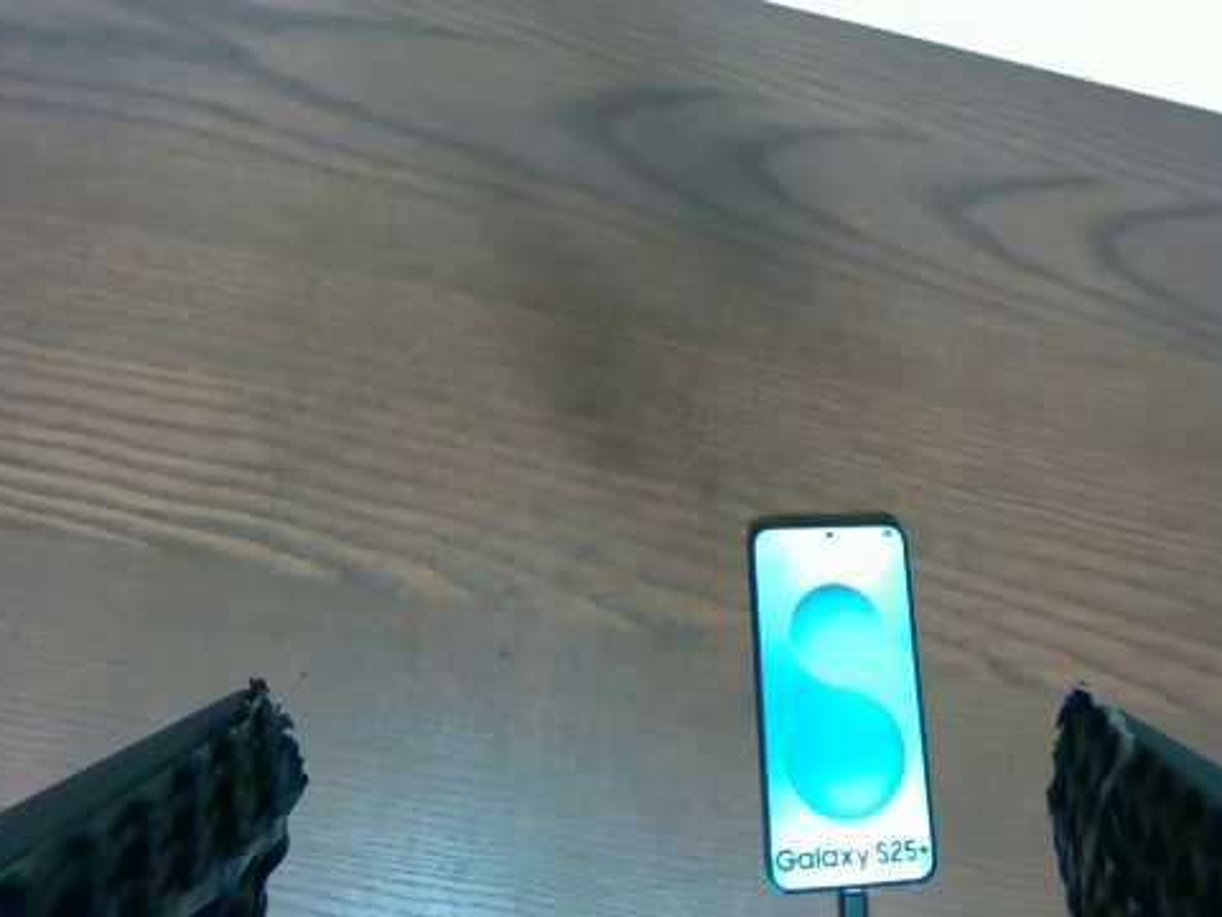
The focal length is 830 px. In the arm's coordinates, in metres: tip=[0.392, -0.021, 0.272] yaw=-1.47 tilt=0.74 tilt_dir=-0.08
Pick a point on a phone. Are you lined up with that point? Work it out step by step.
Phone: pixel (849, 836)
Spot straight below the gripper: (580, 704)
Error right in the image ≈ 0.118 m
Error up in the image ≈ -0.054 m
Image right, in the arm's axes = (cos(yaw), sin(yaw)) = (cos(-1.47), sin(-1.47)) = (0.101, -0.995)
Image up, in the arm's axes = (-sin(yaw), cos(yaw)) = (0.995, 0.101)
Move = error right · image right + error up · image up = 0.118 · (0.101, -0.995) + (-0.054) · (0.995, 0.101) = (-0.042, -0.123) m
Goal = tip + move = (0.392, -0.021) + (-0.042, -0.123) = (0.350, -0.144) m
Length of the move = √((-0.042)² + (-0.123)²) = 0.130 m
Lined up (within 0.02 m)? 0.130 ≥ 0.02, so no
